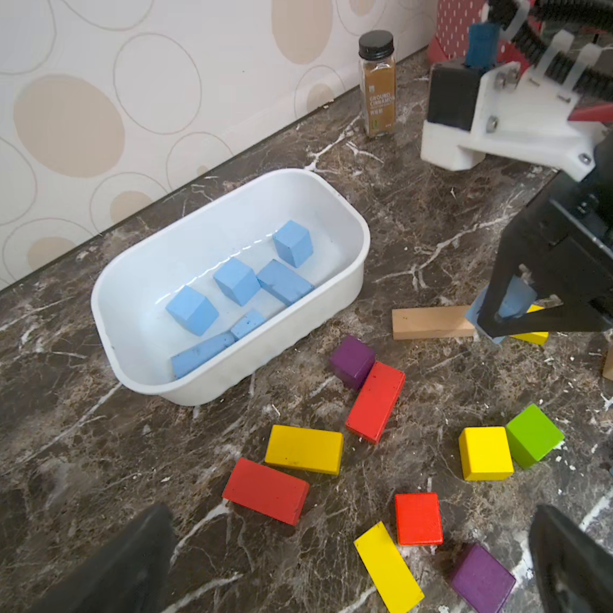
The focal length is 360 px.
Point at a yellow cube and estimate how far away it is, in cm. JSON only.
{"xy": [485, 453], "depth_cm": 25.9}
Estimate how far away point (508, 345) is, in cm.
33.2
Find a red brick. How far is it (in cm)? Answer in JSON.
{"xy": [375, 402], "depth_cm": 30.2}
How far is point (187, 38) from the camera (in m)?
0.439
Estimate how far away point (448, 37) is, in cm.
50.8
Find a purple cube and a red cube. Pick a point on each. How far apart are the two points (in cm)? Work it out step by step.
Purple cube: at (352, 360), depth ≈ 30.9 cm
Red cube: at (419, 518), depth ≈ 24.3 cm
Offset across the image ≈ 10.3 cm
Depth offset = 30.9 − 24.3 = 6.6 cm
Straight-line distance = √(offset across the image² + depth offset²) = √(10.3² + 6.6²) = 12.2 cm
